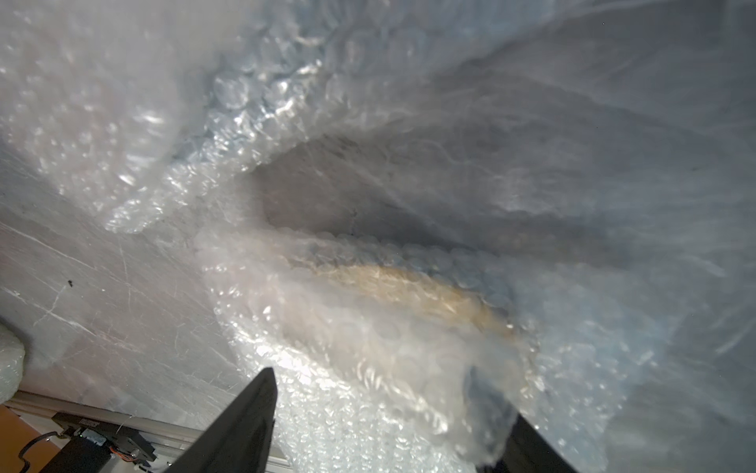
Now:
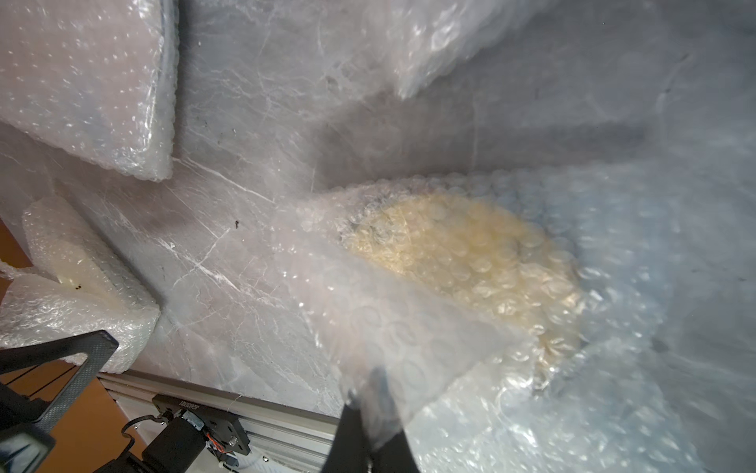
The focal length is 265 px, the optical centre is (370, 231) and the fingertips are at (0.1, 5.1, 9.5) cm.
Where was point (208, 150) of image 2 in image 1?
[16, 218]
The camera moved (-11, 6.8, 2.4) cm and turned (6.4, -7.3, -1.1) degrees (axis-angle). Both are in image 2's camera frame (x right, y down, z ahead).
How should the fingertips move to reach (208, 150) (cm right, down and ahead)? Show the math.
Match in image 1: (16, 218)
Lens distortion: small
With the camera's turn undone = (16, 218) rotated by (-6.4, 7.3, 1.1) degrees = (97, 242)
Shift in x = 97 - 208 = -111 px
Pixels from centre = 97 - 370 = -273 px
Depth = (focal length × move right - pixels from centre × move ahead) / shift = (265 × (-11) - (-273) × 2.4) / (-111) = (-2915 - (-655.2)) / (-111) = -2259.8 / (-111) = 20.4 cm
Right of the camera ≈ -12.5 cm
Down from the camera ≈ -5.8 cm
Offset = (right, down, depth) - fingertips = (-12.5, -5.8, 20.4) - (0.1, 5.1, 9.5) = (-12.6, -10.9, 10.9) cm
Between the fingers? no
